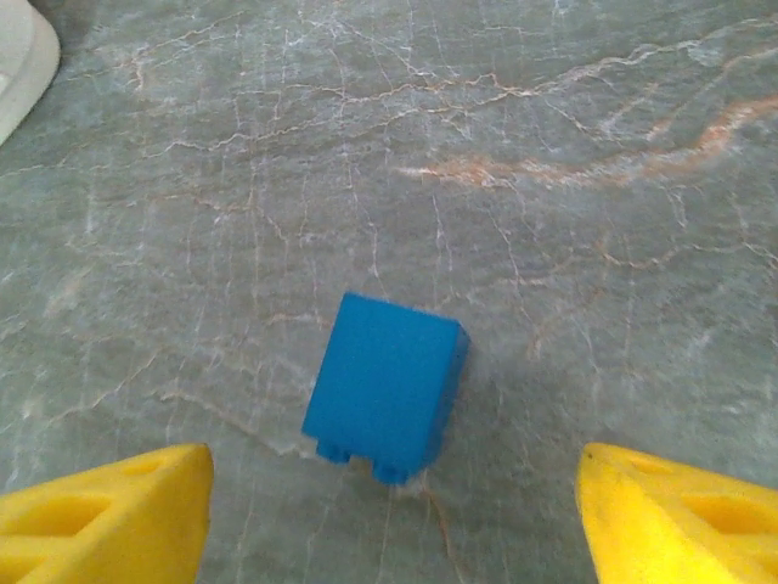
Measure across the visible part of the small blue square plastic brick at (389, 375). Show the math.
Real size ~ 3.7 cm
Endpoints: (365, 456), (409, 309)
Apparent size = sqrt((409 - 365)**2 + (456 - 309)**2) = 153 px
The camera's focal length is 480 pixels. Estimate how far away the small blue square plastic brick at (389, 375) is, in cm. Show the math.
Depth = focal length * real size / apparent size = 480 * 3.7 / 153 = 11.6 cm
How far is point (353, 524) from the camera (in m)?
0.14
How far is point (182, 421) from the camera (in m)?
0.16
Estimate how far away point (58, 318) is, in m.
0.19
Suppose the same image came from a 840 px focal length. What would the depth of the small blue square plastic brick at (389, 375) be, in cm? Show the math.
Depth = focal length * real size / apparent size = 840 * 3.7 / 153 = 20.3 cm
